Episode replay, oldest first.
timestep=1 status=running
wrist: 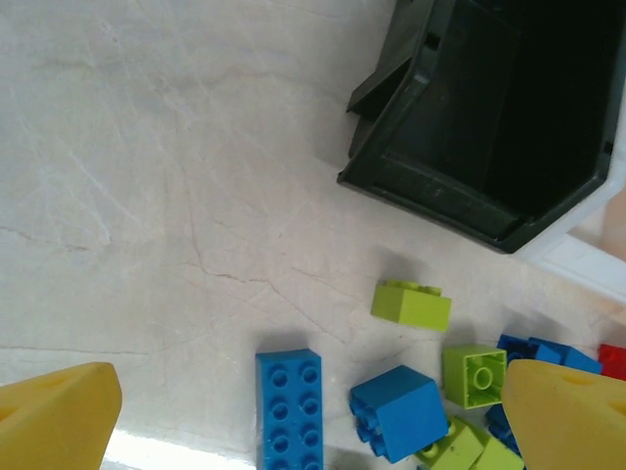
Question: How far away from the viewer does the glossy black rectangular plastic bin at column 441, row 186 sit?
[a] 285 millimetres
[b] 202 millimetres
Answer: [b]

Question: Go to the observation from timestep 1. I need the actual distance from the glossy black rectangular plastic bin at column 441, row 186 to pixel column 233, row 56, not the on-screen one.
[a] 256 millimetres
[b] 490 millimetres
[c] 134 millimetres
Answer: [c]

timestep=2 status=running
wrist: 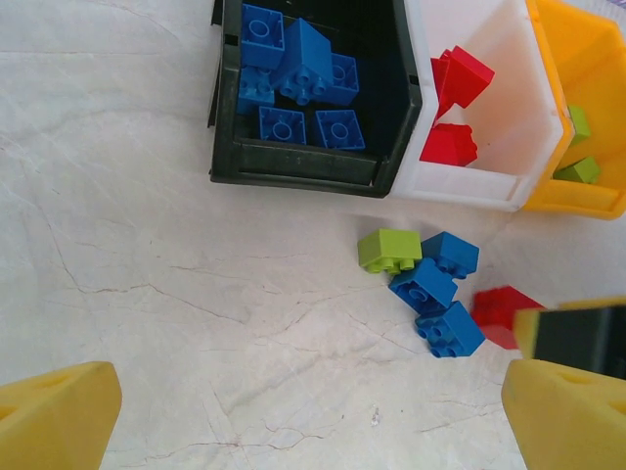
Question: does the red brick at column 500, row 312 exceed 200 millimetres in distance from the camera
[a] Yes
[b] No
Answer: [a]

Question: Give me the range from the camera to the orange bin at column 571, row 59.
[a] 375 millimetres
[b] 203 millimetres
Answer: [a]

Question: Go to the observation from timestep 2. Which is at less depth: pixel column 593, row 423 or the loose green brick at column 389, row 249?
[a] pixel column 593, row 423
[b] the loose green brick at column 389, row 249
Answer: [a]

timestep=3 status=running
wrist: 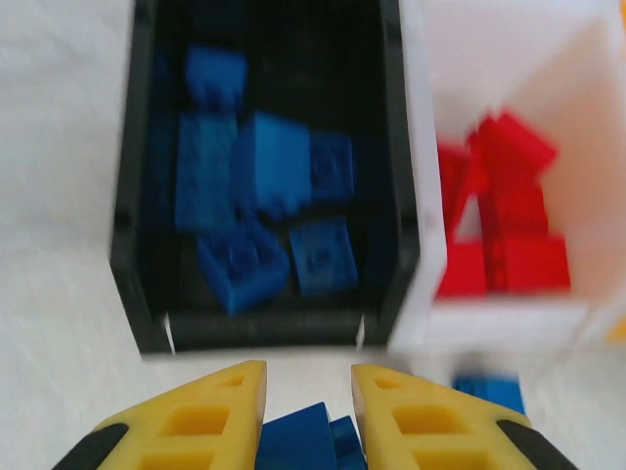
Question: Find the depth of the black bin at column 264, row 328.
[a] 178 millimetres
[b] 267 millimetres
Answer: [a]

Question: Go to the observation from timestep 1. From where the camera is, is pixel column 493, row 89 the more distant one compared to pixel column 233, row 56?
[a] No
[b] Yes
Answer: [b]

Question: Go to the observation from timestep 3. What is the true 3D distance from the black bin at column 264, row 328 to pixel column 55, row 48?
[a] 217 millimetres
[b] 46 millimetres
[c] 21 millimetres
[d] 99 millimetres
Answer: [a]

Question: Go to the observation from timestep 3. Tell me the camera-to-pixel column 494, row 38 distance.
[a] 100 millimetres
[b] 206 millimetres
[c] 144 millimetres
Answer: [b]

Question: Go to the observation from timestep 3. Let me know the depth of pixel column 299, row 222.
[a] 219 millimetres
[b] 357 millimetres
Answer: [a]

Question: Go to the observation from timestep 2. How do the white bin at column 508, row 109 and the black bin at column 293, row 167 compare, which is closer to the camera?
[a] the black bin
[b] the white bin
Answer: [a]

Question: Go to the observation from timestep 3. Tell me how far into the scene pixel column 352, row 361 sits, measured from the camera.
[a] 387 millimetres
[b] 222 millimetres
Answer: [b]

